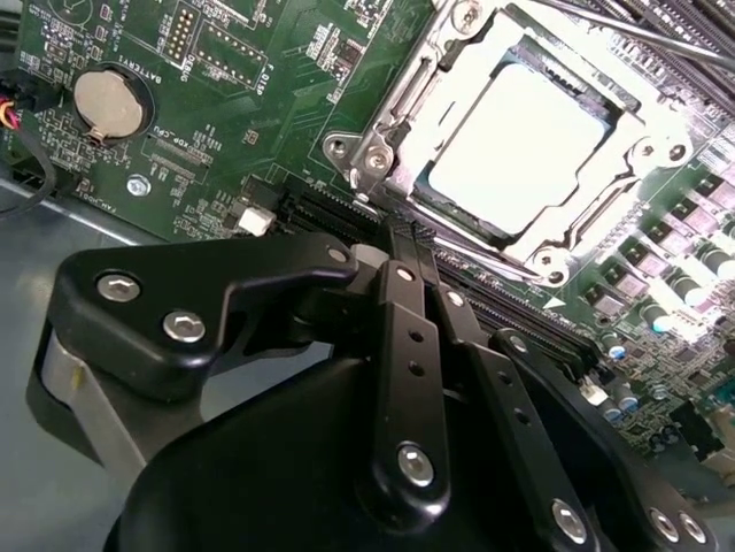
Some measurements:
Operator: what depth is the point at [92, 98] at
I need it in centimetres. Return JSON.
Robot: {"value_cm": 13.5}
Operator: At what distance from the camera does the cpu at [517, 144] appear, in centimetres? Return JSON.
Robot: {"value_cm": 13.7}
Operator: depth check: the point at [664, 380] vs the point at [708, 248], which is farther
Return JSON.
Robot: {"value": "point at [664, 380]"}
Operator: Guess how far the point at [564, 68] is from the lens. I need it in centimetres. Return JSON.
Robot: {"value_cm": 12.9}
Operator: Determine whether the point at [426, 37] is positioned at a distance of less than 20 cm from the camera. Return JSON.
Robot: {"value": true}
Operator: Could you estimate how far the point at [188, 362] is from the camera, in centimetres? Return JSON.
Robot: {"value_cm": 6.7}
Operator: how about the point at [637, 177], is it farther than 30 cm from the camera
Return JSON.
Robot: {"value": false}
